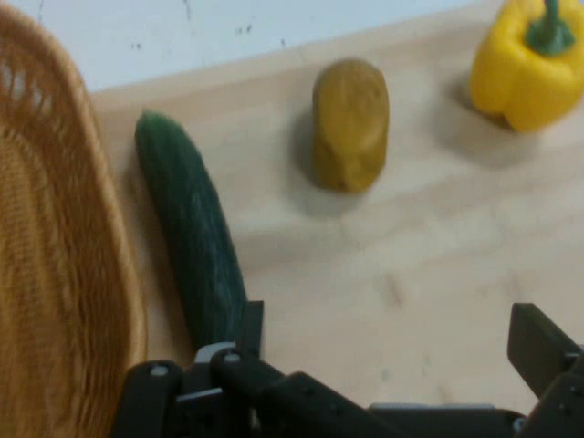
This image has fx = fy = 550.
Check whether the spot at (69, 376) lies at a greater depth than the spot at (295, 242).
No

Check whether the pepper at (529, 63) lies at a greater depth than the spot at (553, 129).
No

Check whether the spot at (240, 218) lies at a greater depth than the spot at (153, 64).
No

